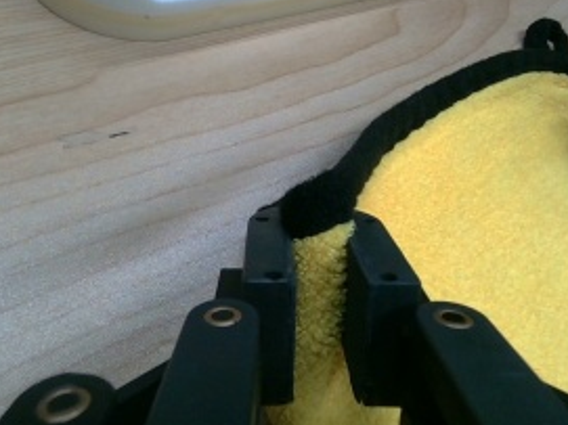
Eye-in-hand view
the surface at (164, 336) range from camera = 3.8 inches
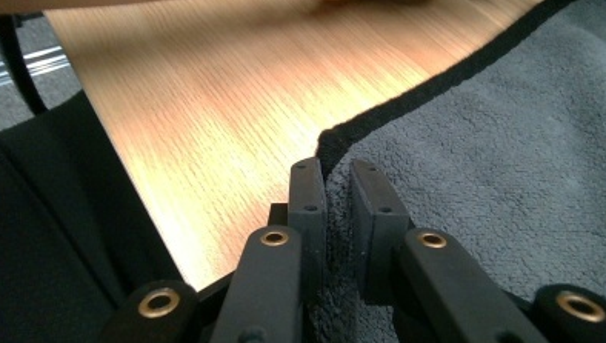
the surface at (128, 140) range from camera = 5.4 inches
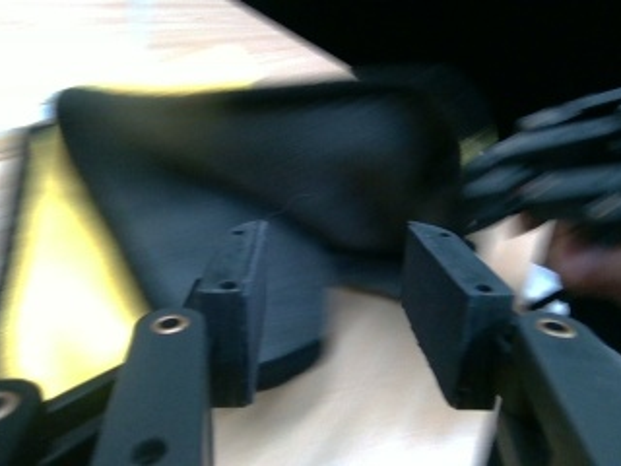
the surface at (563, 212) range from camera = 7.0 inches
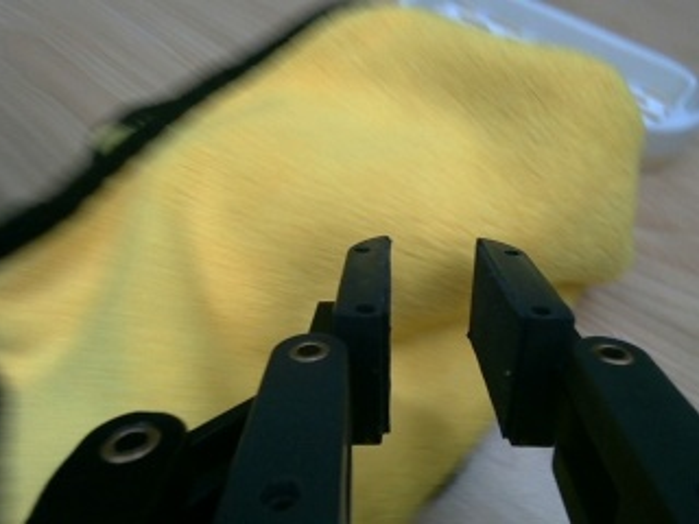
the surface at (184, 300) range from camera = 6.0 inches
